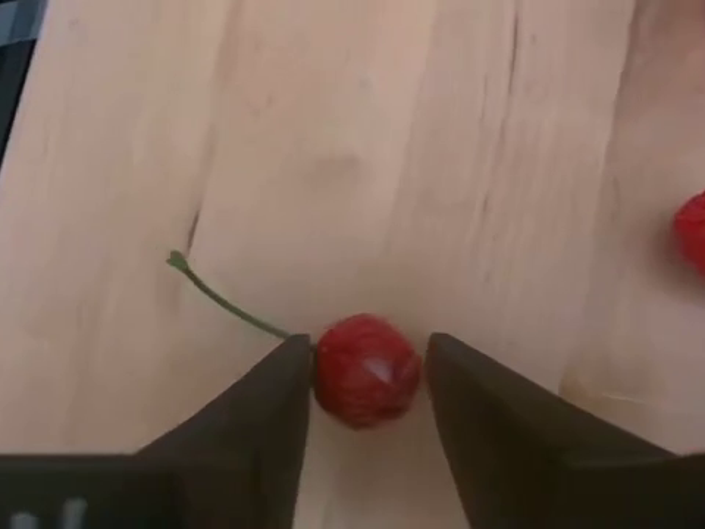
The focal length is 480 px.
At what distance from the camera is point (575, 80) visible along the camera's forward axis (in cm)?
11.7

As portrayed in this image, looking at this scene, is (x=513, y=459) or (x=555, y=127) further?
(x=555, y=127)

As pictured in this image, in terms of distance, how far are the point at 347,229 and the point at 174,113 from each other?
0.055m

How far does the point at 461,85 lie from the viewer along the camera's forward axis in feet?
0.388

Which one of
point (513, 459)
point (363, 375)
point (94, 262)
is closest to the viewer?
point (513, 459)

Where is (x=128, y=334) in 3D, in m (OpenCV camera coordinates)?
(-0.056, 0.018, 0.117)

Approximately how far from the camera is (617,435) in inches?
2.52

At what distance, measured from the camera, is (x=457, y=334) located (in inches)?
4.45

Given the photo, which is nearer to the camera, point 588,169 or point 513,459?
point 513,459

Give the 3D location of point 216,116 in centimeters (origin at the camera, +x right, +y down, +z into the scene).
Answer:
(-3.5, -3.8, 12.1)

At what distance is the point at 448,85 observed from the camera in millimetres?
119

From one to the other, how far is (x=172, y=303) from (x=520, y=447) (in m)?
0.086

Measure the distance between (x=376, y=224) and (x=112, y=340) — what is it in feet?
0.237

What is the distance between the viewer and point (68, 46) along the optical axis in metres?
0.125

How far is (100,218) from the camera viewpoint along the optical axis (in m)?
0.120

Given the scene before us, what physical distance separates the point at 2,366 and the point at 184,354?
1.94 inches

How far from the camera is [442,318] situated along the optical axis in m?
0.113
